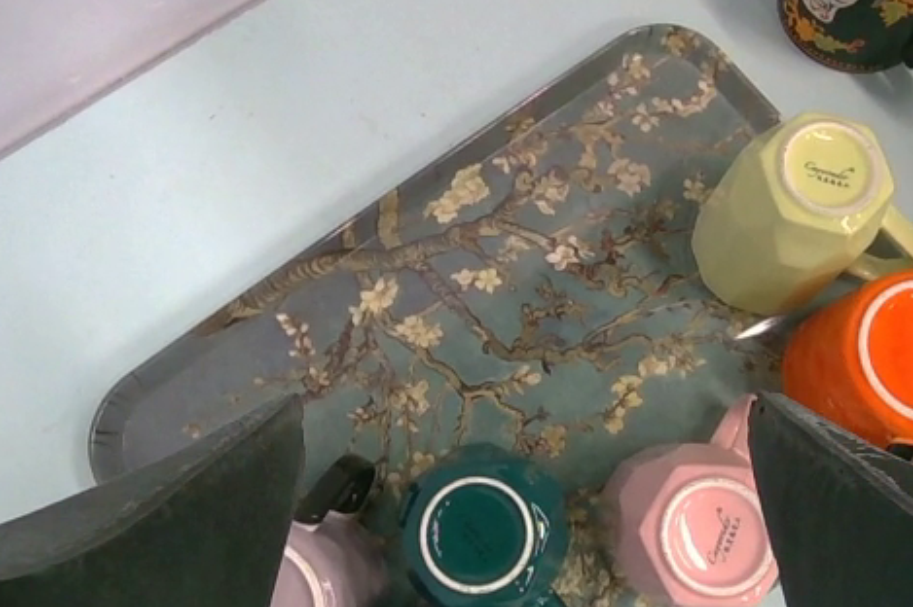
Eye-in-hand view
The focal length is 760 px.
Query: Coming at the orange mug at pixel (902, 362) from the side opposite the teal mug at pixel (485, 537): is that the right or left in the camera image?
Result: right
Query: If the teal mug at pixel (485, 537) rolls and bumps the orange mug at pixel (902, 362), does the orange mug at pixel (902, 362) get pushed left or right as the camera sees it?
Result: right
